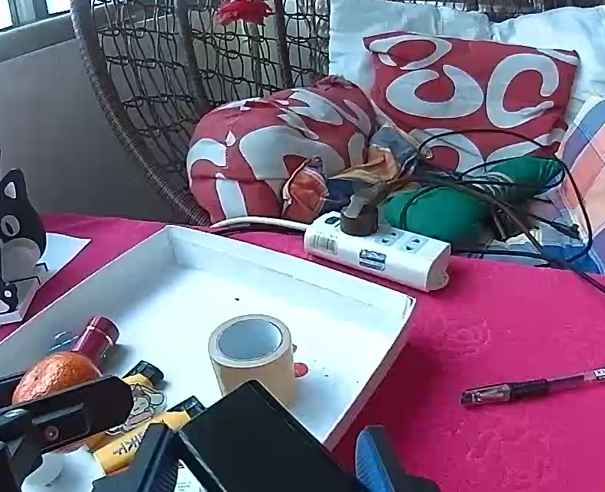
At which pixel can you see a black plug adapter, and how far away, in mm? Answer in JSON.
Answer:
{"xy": [271, 477], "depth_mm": 97}

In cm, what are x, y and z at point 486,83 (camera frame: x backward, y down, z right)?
(-72.8, -28.3, 31.1)

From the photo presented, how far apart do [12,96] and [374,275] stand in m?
0.570

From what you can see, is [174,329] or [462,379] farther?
[174,329]

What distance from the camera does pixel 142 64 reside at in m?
0.598

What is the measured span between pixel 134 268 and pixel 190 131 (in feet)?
0.976

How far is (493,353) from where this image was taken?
318 millimetres

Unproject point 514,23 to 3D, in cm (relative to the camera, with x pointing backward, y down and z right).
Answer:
(-79.9, -45.3, 42.2)

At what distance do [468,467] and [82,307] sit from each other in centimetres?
32.3

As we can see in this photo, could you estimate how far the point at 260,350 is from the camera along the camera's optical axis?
0.292m

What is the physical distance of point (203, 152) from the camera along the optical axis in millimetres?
542

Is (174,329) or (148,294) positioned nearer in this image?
(174,329)

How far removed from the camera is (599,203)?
0.472 meters

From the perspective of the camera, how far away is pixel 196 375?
12.73 inches

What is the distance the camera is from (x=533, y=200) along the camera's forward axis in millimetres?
601

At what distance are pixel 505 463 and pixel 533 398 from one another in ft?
0.189

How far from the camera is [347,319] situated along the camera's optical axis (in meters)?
0.357

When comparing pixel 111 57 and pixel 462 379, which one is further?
pixel 111 57
